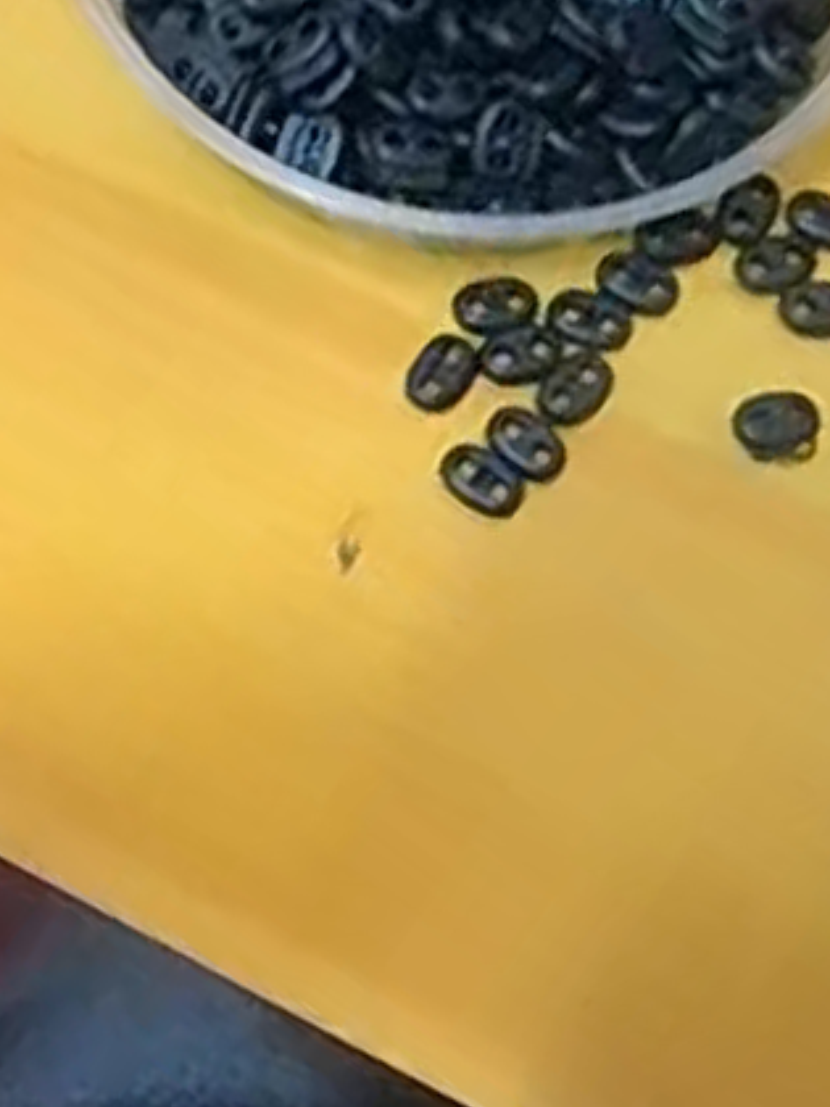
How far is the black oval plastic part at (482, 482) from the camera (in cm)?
42.3
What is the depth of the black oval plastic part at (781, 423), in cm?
42.9
